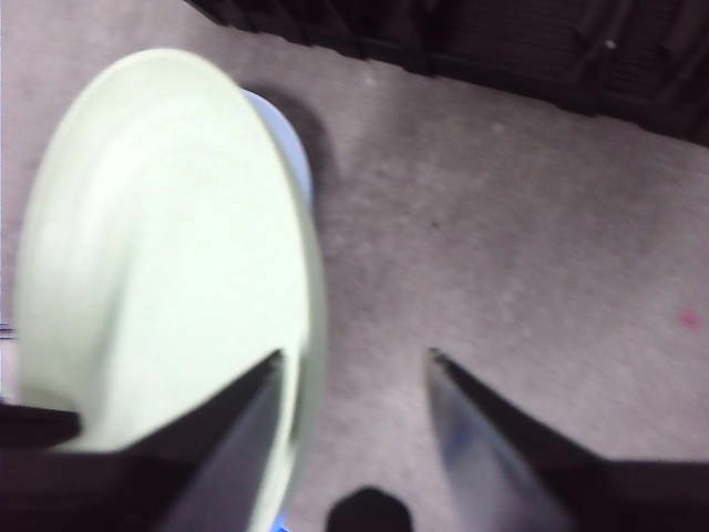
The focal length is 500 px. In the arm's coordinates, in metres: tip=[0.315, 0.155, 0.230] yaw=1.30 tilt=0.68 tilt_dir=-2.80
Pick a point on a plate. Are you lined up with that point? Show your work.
Plate: pixel (166, 244)
Where the gripper would land if lowered straight down: (498, 355)
Error right in the image: about -0.114 m
Error up in the image: about 0.048 m
Image right, in the arm's axes = (cos(yaw), sin(yaw)) = (cos(1.30), sin(1.30)) = (0.267, 0.964)
Image up, in the arm's axes = (-sin(yaw), cos(yaw)) = (-0.964, 0.267)
Move = error right * image right + error up * image up = -0.114 * (0.267, 0.964) + 0.048 * (-0.964, 0.267) = (-0.077, -0.097) m
Goal = tip + move = (0.315, 0.155) + (-0.077, -0.097) = (0.238, 0.058) m
Length of the move = sqrt((-0.077)^2 + (-0.097)^2) = 0.124 m
Lined up (within 0.02 m)? 0.124 >= 0.02, so no
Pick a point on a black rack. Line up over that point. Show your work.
Black rack: pixel (497, 45)
Where the gripper would land if lowered straight down: (498, 355)
Error right in the image: about 0.010 m
Error up in the image: about 0.205 m
Image right, in the arm's axes = (cos(yaw), sin(yaw)) = (cos(1.30), sin(1.30)) = (0.267, 0.964)
Image up, in the arm's axes = (-sin(yaw), cos(yaw)) = (-0.964, 0.267)
Move = error right * image right + error up * image up = 0.010 * (0.267, 0.964) + 0.205 * (-0.964, 0.267) = (-0.195, 0.064) m
Goal = tip + move = (0.315, 0.155) + (-0.195, 0.064) = (0.120, 0.219) m
Length of the move = sqrt((-0.195)^2 + 0.064^2) = 0.205 m
Lined up before the move (within 0.02 m)? 0.205 >= 0.02, so no
